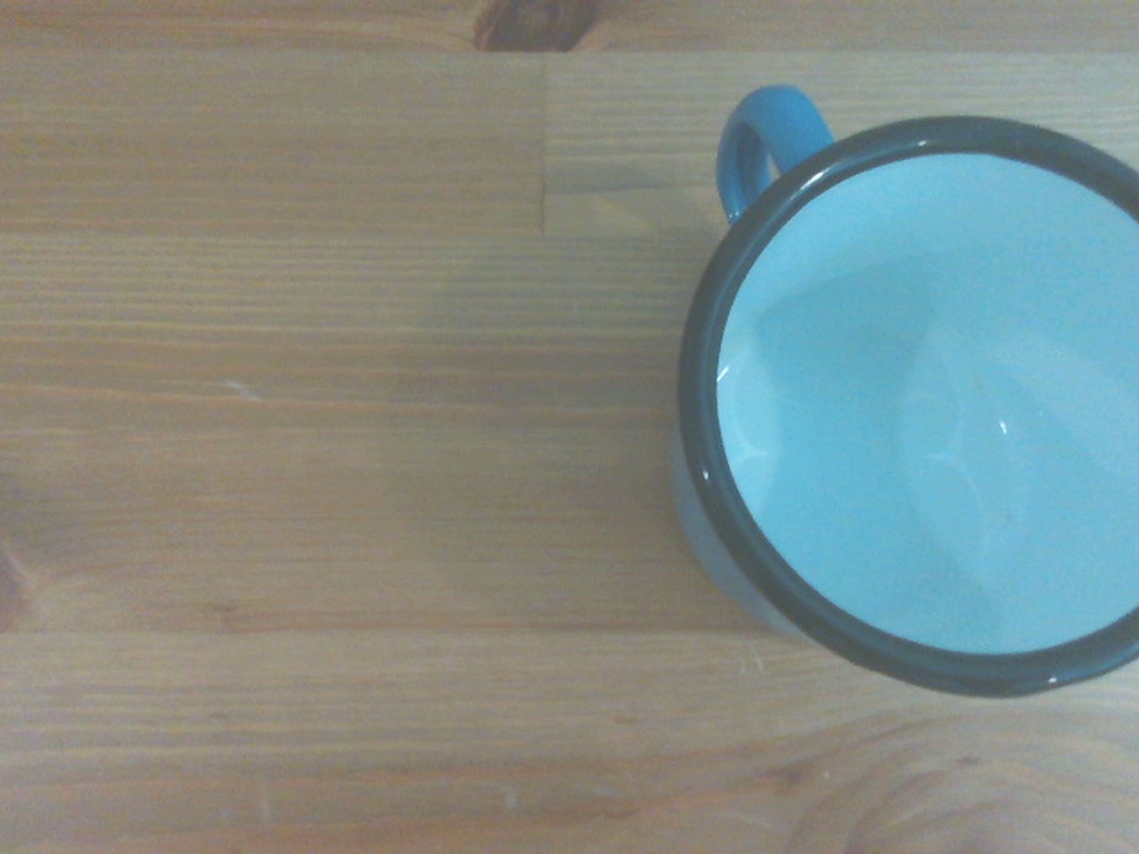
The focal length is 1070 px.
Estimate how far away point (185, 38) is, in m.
0.264
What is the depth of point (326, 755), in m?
0.233
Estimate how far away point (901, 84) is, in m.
0.260
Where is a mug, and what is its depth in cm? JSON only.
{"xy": [919, 399], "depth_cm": 23.9}
